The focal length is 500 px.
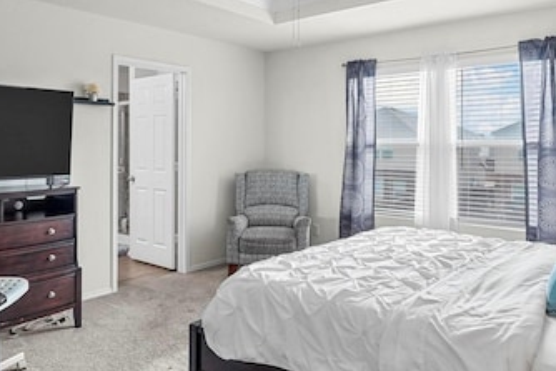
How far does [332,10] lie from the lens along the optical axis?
13.7 feet

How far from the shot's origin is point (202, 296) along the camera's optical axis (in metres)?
4.47

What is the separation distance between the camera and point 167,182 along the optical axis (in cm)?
534

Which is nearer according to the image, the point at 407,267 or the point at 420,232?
the point at 407,267

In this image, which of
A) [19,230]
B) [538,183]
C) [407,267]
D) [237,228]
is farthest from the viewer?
[237,228]

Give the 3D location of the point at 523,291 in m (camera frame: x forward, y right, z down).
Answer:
(2.34, 1.12, 0.48)

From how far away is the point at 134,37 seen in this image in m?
4.52

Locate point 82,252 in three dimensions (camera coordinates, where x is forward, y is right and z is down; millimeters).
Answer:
(4326, -1685, 560)

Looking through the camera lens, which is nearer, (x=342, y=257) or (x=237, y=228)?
(x=342, y=257)

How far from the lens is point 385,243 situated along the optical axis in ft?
11.1

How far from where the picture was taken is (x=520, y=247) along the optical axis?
130 inches

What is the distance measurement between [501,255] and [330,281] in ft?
4.06

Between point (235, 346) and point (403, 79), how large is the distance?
11.0 ft

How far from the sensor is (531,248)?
10.6 ft

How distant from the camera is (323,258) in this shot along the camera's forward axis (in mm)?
2983

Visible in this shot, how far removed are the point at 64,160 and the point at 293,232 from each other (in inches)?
90.4

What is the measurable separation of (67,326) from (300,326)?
2.19 metres

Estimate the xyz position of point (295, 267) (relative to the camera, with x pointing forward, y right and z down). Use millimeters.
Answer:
(2796, 95, 441)

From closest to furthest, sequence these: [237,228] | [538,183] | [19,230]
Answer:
[19,230] → [538,183] → [237,228]

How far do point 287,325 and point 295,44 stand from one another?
377 centimetres

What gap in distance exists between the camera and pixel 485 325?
1.97m

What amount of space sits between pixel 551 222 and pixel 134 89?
4463 mm

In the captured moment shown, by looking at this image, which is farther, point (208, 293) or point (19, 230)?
point (208, 293)
